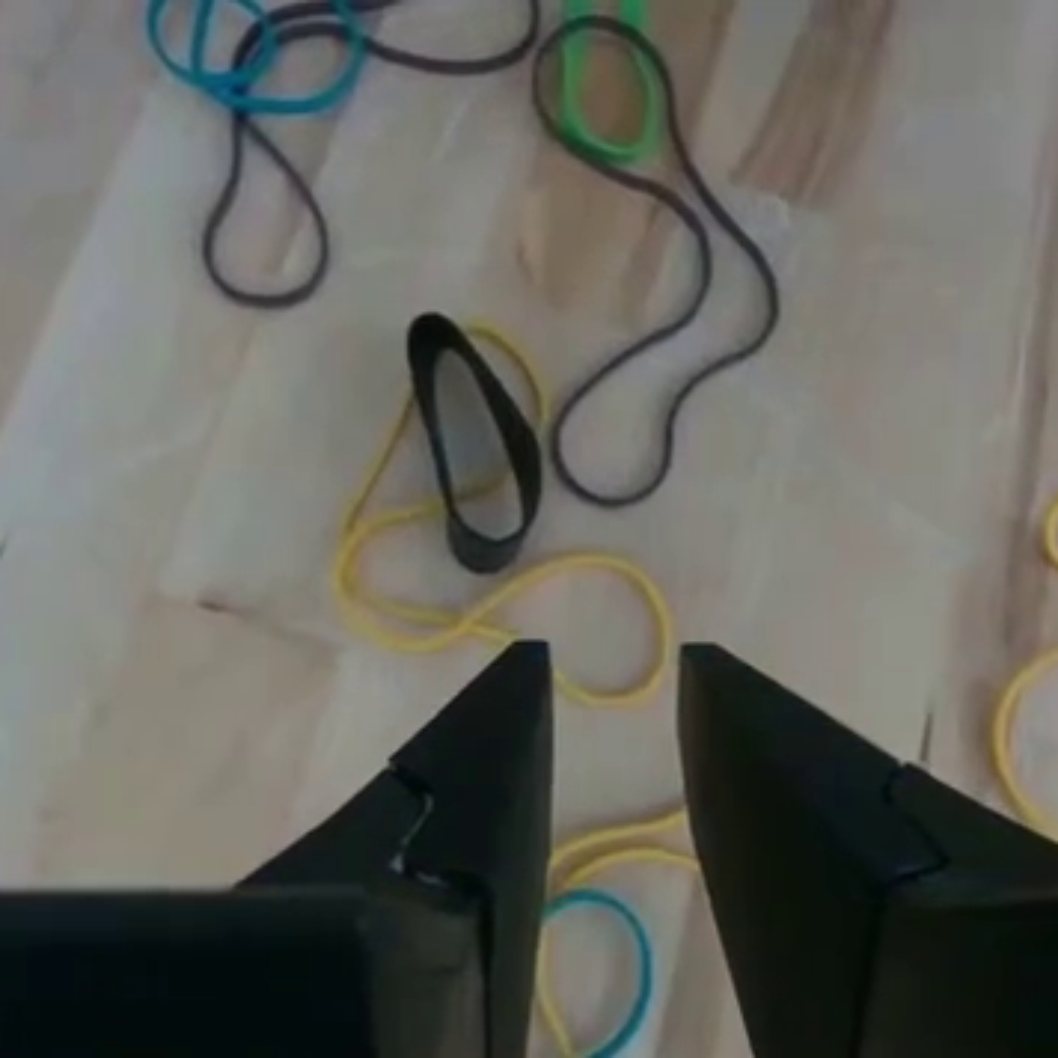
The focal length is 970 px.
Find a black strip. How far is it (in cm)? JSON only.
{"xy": [485, 551], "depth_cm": 21.2}
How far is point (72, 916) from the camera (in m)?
0.04
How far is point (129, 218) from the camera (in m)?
0.23
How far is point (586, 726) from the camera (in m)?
0.21
